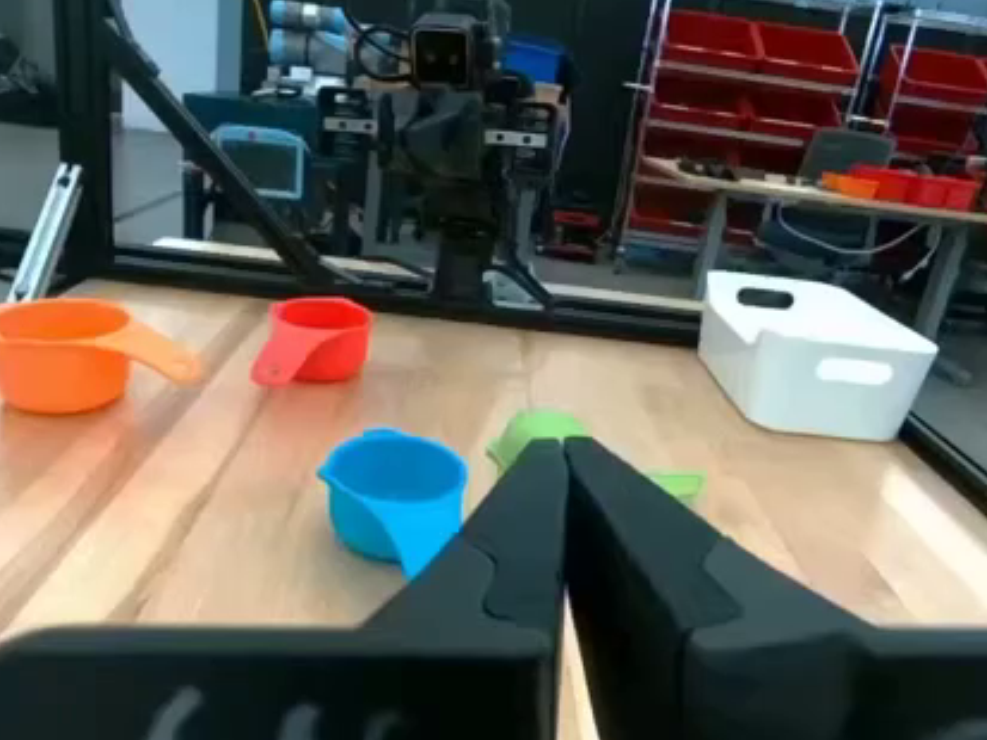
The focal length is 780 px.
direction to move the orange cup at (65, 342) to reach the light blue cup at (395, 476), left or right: right
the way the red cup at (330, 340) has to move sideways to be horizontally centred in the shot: right.
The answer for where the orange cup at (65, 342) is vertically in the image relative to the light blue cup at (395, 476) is up.
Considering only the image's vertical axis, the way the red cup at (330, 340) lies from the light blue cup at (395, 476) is up.
